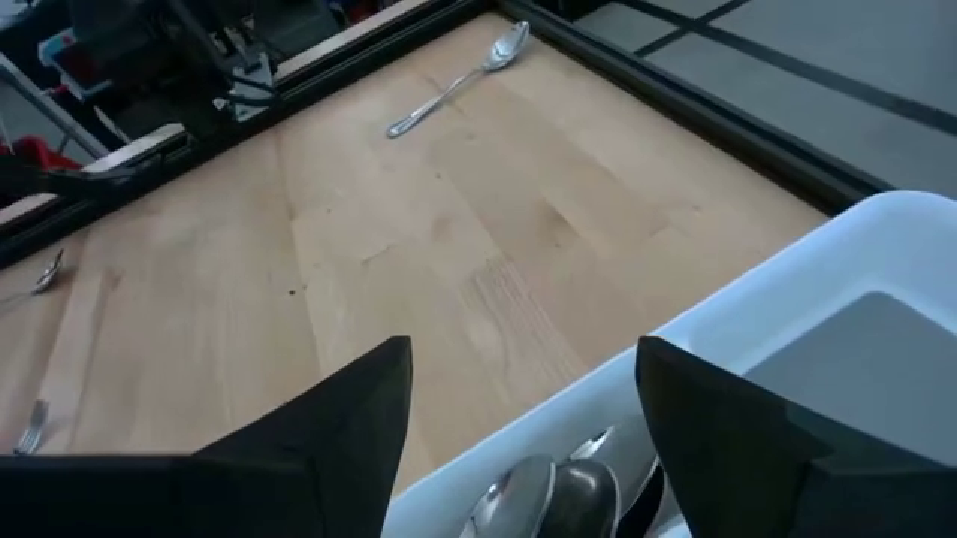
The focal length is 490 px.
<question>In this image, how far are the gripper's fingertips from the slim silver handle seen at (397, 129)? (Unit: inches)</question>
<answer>~16.3 in</answer>
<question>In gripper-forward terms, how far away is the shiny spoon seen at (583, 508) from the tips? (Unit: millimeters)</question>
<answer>~32 mm</answer>
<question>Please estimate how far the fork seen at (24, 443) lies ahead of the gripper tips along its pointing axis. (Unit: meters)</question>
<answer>~0.190 m</answer>
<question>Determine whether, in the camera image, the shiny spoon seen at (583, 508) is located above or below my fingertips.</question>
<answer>Below</answer>
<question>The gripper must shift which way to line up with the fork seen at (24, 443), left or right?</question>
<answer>Left</answer>
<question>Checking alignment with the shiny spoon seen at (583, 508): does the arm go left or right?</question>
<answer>Right</answer>
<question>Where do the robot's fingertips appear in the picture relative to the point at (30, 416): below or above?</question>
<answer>Above</answer>
